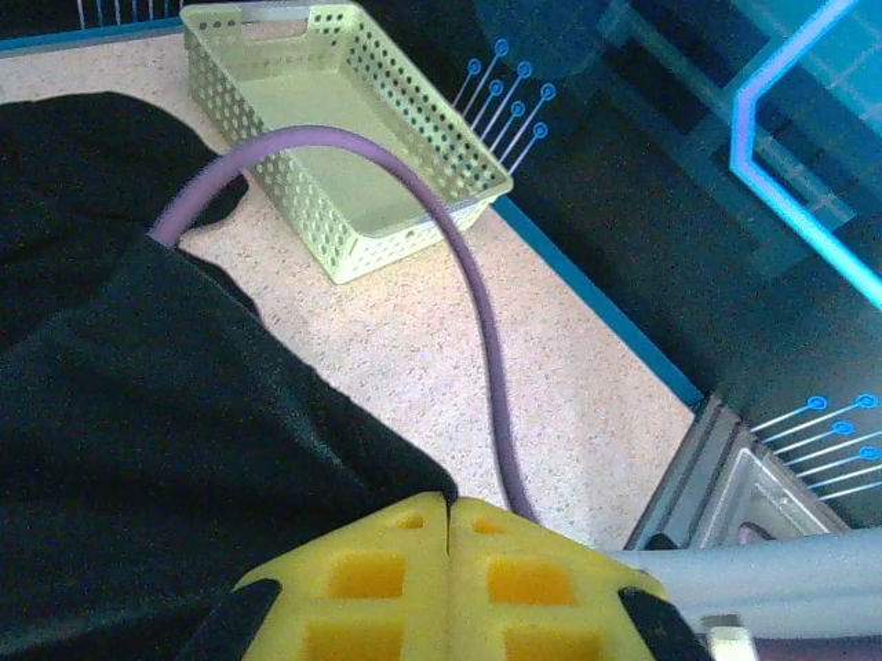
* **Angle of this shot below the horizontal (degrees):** 50
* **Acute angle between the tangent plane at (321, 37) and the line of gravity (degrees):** 3
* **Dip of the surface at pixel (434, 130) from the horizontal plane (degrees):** 85
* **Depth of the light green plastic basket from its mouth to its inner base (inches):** 3
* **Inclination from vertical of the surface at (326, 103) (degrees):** 89
